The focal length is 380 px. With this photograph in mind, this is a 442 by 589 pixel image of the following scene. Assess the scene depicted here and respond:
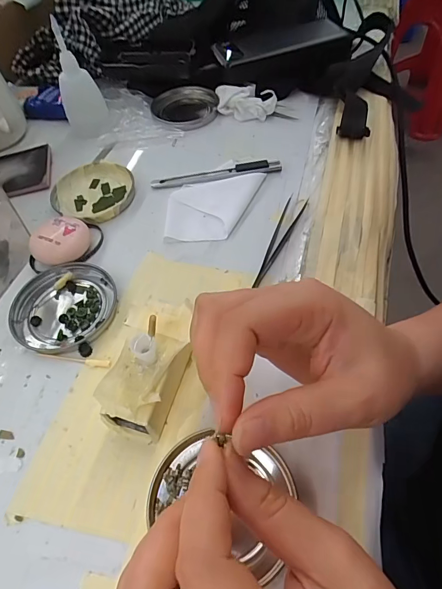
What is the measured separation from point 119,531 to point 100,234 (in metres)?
0.234

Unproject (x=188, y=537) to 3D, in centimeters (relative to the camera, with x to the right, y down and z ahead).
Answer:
(-1.0, 7.7, 12.1)

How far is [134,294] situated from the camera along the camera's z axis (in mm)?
305

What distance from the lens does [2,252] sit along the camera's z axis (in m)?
0.310

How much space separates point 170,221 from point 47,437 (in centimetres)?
19.6

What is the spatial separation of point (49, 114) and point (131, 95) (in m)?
0.101

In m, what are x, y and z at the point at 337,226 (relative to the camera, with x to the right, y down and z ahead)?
(0.098, -0.057, 0.322)

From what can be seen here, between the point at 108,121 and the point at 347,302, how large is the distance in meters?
0.371

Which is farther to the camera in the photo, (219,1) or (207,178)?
(219,1)

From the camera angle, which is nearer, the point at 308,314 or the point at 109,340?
the point at 308,314

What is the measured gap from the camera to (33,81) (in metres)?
0.483

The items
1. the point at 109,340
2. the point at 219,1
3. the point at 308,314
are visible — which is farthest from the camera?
the point at 219,1

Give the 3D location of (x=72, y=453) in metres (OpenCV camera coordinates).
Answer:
(-0.092, 0.098, 0.236)

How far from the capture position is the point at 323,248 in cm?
31.1

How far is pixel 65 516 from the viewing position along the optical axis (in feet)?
0.711

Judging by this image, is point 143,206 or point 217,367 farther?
point 143,206

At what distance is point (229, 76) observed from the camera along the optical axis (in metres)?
0.433

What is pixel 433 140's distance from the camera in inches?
67.83

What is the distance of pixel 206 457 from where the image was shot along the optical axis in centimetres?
14.3

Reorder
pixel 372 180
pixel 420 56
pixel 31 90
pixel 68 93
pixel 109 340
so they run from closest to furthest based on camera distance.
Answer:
pixel 109 340, pixel 372 180, pixel 68 93, pixel 31 90, pixel 420 56

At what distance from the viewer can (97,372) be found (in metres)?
0.265

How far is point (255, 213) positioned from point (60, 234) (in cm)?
16.6

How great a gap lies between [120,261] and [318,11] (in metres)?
0.465
